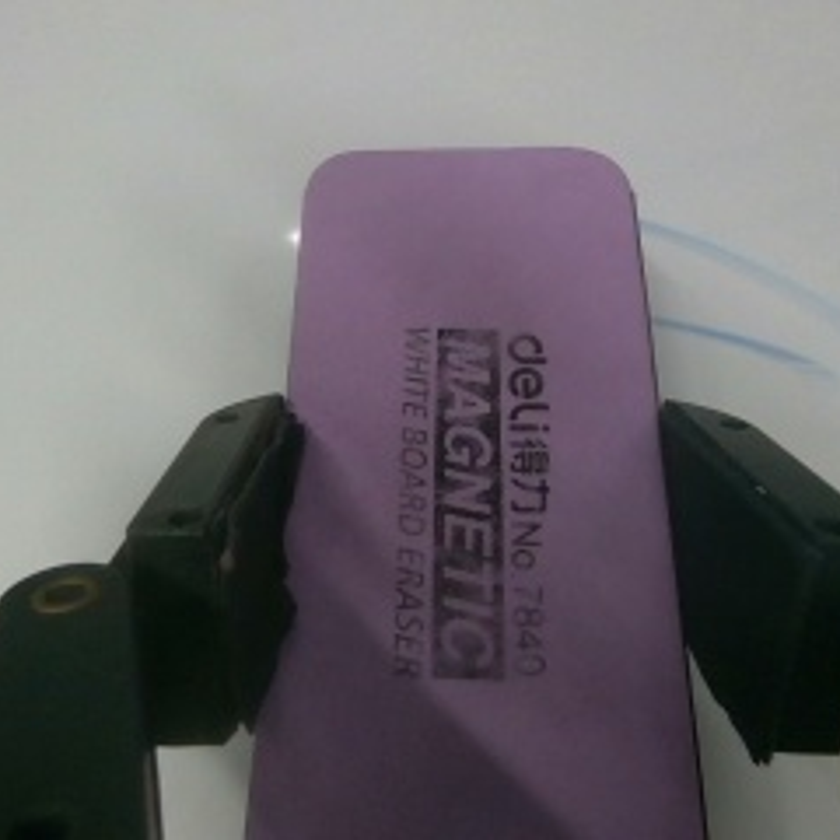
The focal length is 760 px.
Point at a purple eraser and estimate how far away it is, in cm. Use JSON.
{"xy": [474, 712], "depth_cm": 7.6}
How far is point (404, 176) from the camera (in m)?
0.102
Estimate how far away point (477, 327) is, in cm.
9.3
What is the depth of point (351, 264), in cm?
9.7
